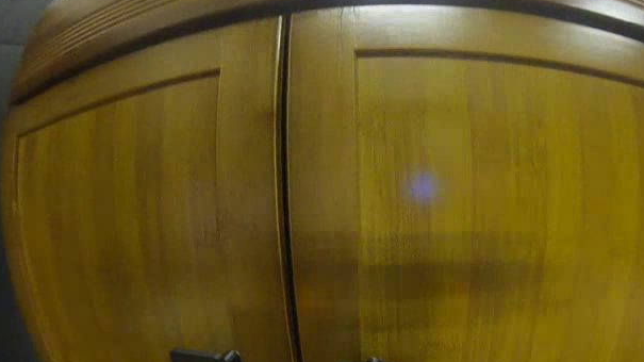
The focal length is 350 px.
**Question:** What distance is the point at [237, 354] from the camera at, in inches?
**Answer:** 6.6 in

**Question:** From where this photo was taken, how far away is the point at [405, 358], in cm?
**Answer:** 14.9 cm

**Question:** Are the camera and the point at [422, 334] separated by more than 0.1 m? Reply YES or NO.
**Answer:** YES

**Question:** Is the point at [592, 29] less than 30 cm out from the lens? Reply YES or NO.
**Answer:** YES

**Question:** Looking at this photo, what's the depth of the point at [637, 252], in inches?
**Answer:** 4.8 in

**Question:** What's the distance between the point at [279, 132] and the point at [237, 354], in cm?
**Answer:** 13.9 cm

